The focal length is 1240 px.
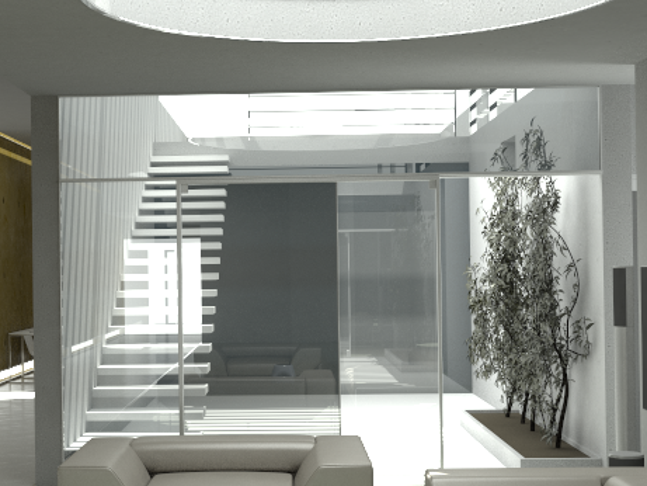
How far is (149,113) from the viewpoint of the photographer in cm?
853

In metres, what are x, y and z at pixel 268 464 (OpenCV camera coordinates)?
(-0.29, 1.16, 6.49)

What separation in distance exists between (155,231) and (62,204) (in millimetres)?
669

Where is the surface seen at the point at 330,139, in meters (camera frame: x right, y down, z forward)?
(0.04, -0.71, 8.56)

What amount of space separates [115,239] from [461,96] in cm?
256

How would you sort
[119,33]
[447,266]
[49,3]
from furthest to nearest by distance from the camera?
[447,266] > [119,33] > [49,3]

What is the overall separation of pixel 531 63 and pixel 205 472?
3.19 meters

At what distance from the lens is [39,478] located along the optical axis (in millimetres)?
8454

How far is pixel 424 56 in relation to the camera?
731 cm

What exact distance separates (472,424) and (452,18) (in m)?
5.15

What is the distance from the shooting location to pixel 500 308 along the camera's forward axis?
10.6 metres

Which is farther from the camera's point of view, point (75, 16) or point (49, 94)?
point (49, 94)

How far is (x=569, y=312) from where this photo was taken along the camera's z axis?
9245 mm

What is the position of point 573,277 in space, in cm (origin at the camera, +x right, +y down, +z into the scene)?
(186, 26, 949)

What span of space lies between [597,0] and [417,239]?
9.49ft

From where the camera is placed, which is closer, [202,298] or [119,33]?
[119,33]

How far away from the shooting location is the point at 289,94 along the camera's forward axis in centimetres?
856

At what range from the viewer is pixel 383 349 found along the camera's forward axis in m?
8.50

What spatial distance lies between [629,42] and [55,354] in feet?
13.9

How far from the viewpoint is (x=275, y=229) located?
27.9ft

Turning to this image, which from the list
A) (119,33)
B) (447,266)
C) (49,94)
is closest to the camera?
(119,33)

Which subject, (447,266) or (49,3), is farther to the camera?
(447,266)

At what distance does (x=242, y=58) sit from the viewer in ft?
23.6
